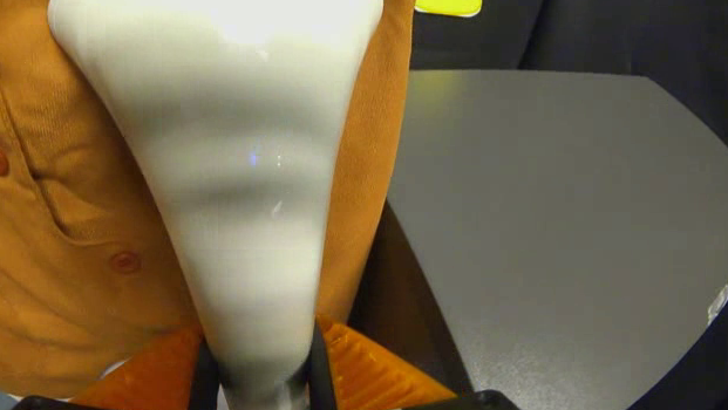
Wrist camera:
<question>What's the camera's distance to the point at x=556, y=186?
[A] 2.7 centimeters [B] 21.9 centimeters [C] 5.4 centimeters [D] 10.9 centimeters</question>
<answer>[B] 21.9 centimeters</answer>
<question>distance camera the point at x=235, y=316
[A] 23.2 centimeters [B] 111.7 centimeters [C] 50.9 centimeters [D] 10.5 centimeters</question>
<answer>[D] 10.5 centimeters</answer>
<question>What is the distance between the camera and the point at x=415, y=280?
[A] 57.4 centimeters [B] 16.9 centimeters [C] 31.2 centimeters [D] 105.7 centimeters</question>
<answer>[B] 16.9 centimeters</answer>
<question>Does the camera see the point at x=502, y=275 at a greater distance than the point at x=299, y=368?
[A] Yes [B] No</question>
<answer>[A] Yes</answer>
